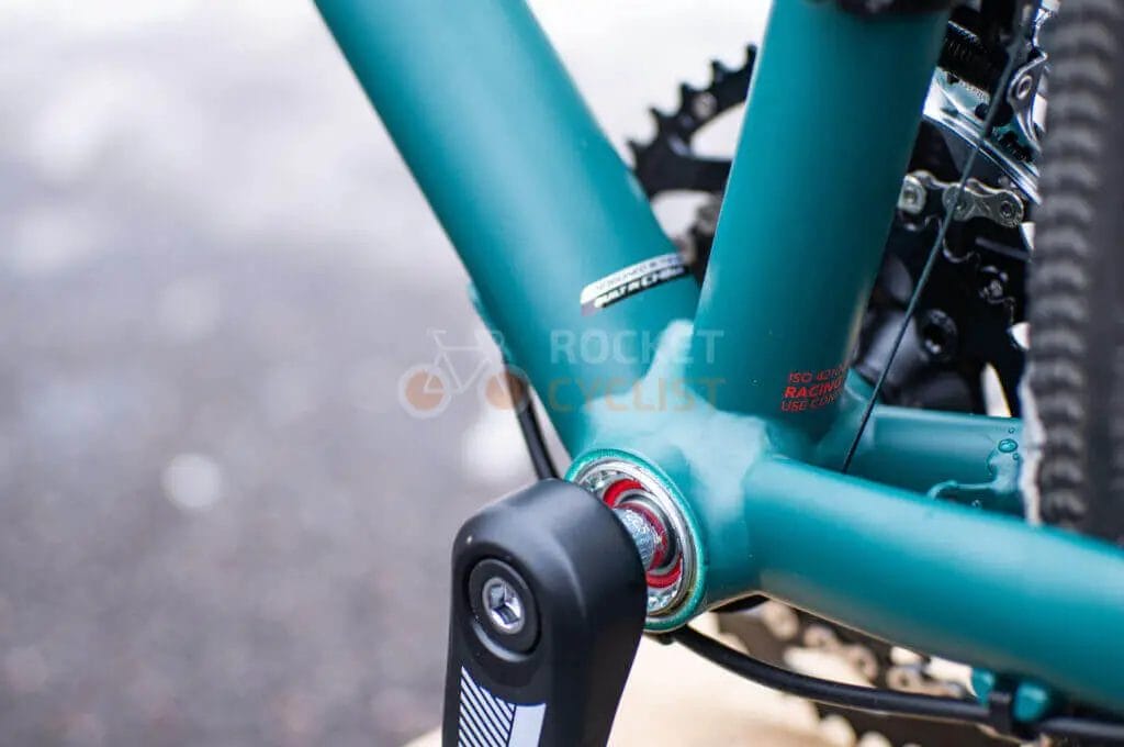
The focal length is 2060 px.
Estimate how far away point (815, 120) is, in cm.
41.6
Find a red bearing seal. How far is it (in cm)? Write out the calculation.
Location: (656, 523)
Edges: (619, 479), (674, 582)
Apparent size = √((674 − 619)² + (582 − 479)²) = 117 px
True size ≈ 2.6 cm
Distance = focal length × true size / apparent size = 2060 × 2.6 / 117 = 45.8 cm
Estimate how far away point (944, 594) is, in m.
0.40
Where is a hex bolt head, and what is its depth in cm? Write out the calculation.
Location: (503, 606)
Edges: (482, 560), (524, 653)
Apparent size = √((524 − 482)² + (653 − 560)²) = 102 px
True size ≈ 2.1 cm
Distance = focal length × true size / apparent size = 2060 × 2.1 / 102 = 42.4 cm
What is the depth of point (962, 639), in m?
0.40
